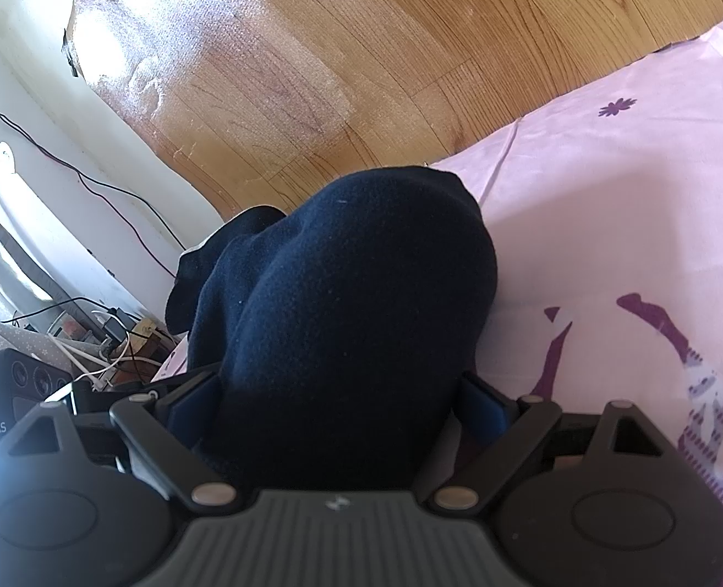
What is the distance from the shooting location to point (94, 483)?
50 millimetres

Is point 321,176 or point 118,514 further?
point 321,176

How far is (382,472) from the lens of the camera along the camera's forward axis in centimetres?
10.5

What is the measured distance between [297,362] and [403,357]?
0.029m

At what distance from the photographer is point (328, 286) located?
0.110m

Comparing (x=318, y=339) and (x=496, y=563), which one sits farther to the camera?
(x=318, y=339)

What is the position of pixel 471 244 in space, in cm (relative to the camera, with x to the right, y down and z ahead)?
(3.5, -1.5, 12.6)

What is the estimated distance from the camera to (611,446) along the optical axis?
0.214 feet

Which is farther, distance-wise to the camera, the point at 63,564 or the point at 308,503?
the point at 308,503

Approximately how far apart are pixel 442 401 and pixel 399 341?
0.93 inches

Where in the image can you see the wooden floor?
(344,37)

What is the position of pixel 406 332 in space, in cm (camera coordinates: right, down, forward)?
(1.2, 1.1, 11.0)

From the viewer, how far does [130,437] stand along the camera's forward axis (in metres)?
0.067

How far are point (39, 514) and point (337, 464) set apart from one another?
76 mm

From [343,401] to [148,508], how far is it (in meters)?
0.062

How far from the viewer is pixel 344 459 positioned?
0.102 m

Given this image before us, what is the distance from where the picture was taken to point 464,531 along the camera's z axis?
0.048 metres

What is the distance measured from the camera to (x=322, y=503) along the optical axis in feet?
0.176
